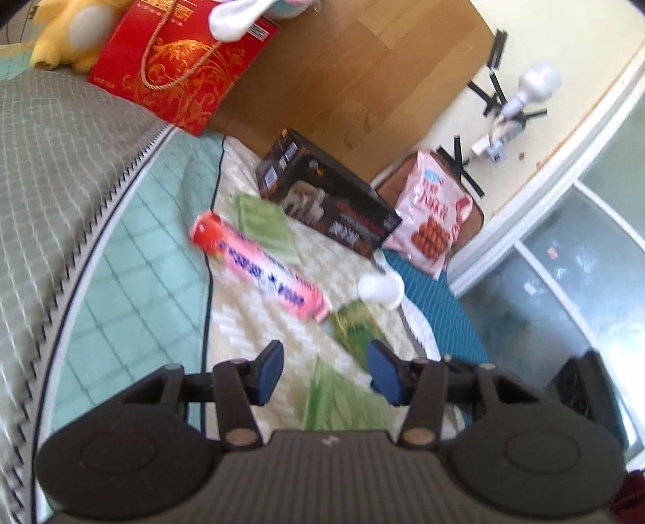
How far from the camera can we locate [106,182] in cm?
17.0

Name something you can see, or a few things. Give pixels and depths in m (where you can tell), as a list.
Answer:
- wooden board (363, 72): 0.446 m
- long pink box (260, 267): 0.225 m
- yellow plush toy (76, 28)
- patterned bedspread (250, 322)
- white cup (381, 288): 0.354 m
- red gift box (181, 68): 0.289 m

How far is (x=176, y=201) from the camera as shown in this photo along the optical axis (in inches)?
8.46

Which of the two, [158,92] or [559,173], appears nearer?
[158,92]

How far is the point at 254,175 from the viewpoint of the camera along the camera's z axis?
39.6 centimetres

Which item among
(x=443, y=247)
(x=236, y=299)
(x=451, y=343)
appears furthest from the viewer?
(x=443, y=247)

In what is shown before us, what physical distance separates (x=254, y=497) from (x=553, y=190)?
96.3 cm

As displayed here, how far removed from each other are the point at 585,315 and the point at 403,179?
1.845 feet

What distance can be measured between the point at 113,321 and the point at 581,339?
32.64 inches

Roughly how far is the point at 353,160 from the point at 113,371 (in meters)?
0.575

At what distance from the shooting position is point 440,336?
0.461 metres

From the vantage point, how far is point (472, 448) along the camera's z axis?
2.04 inches

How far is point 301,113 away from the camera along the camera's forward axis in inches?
19.12

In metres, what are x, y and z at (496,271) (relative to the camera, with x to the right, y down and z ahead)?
(0.477, -0.016, 0.771)

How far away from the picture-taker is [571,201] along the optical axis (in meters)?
0.627

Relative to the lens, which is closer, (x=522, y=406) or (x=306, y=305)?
(x=522, y=406)

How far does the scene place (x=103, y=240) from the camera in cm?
14.7

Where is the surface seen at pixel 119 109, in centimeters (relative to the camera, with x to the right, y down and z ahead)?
(-24.9, -19.8, 24.7)
